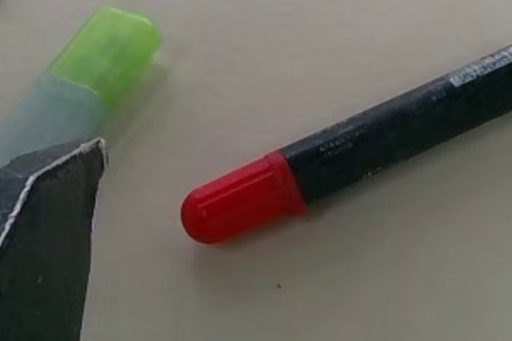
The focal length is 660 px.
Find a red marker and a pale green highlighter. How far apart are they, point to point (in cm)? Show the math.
Red marker: pixel (271, 188), depth ≈ 17.7 cm
Pale green highlighter: pixel (104, 59), depth ≈ 21.7 cm
Offset across the image ≈ 6.5 cm
Depth offset = 21.7 - 17.7 = 4.0 cm
Straight-line distance = √(offset across the image² + depth offset²) = √(6.5² + 4.0²) = 7.6 cm
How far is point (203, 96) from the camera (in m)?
0.209
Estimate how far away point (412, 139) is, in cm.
18.2
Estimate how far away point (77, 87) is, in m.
0.214
